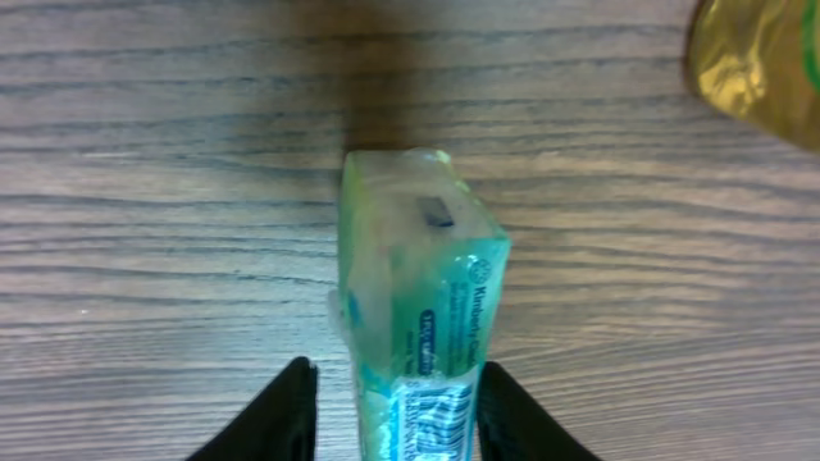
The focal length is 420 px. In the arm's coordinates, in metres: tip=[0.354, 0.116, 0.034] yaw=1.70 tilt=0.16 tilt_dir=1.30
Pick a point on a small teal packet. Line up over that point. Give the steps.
Small teal packet: pixel (417, 364)
Where the gripper would land: (405, 380)
Error right in the picture ≈ 0.000 m
Error up in the picture ≈ 0.021 m
Picture right, in the arm's axes = (cos(yaw), sin(yaw)) = (cos(1.70), sin(1.70)) = (-0.129, 0.992)
Picture up, in the arm's axes = (-sin(yaw), cos(yaw)) = (-0.992, -0.129)
Move = error right × picture right + error up × picture up = 0.000 × (-0.129, 0.992) + 0.021 × (-0.992, -0.129) = (-0.021, -0.003) m
Target = tip + move = (0.354, 0.116) + (-0.021, -0.003) = (0.333, 0.113) m
Length of the move = √((-0.021)² + (-0.003)²) = 0.021 m
Lined up before the move (within 0.02 m)? 0.021 ≥ 0.02, so no
